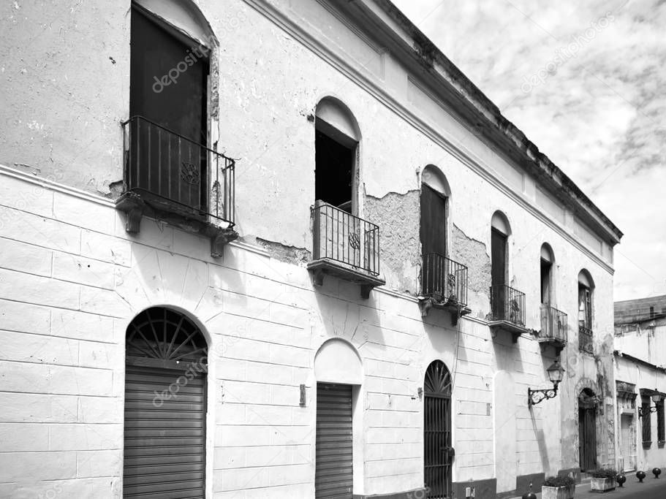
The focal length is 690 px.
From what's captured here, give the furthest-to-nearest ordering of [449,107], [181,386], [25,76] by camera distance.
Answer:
[449,107] → [181,386] → [25,76]

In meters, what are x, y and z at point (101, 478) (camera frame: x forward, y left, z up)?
(6.90, 2.29, -2.26)

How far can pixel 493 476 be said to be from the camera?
1499cm

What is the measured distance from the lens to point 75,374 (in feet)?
22.3

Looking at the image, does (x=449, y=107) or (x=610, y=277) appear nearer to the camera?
(x=449, y=107)

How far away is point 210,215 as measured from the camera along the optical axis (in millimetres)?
8150

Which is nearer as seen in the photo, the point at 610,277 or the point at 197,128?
the point at 197,128

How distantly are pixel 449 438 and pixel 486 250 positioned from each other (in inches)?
173

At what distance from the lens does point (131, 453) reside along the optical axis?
7.49 meters

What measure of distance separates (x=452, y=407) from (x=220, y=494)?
21.7ft

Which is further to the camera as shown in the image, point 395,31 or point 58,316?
point 395,31

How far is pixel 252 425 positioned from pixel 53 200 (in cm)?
376

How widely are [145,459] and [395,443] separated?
5.20 meters

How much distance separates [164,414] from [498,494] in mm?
9852

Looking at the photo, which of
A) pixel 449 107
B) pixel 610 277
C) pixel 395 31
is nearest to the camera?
pixel 395 31

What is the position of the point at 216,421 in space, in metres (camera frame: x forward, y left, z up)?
(8.27, 1.39, -2.05)

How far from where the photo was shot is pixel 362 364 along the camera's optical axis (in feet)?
36.3

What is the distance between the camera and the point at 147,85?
8194 millimetres

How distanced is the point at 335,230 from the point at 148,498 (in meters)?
4.87

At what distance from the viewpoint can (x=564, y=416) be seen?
62.7 ft

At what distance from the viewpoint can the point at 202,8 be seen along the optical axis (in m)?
8.72

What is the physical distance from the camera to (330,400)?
10.6 meters

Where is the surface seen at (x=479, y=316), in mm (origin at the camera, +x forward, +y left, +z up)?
(15026, -3180, -1462)
